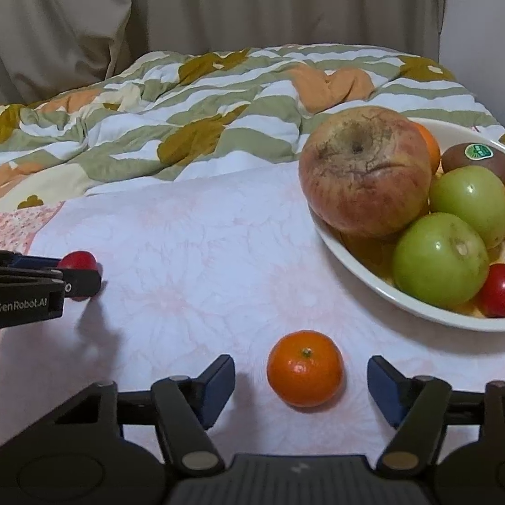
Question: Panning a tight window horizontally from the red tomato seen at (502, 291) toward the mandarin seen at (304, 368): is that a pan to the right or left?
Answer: left

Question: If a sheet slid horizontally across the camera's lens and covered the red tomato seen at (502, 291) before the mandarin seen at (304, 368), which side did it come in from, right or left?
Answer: right

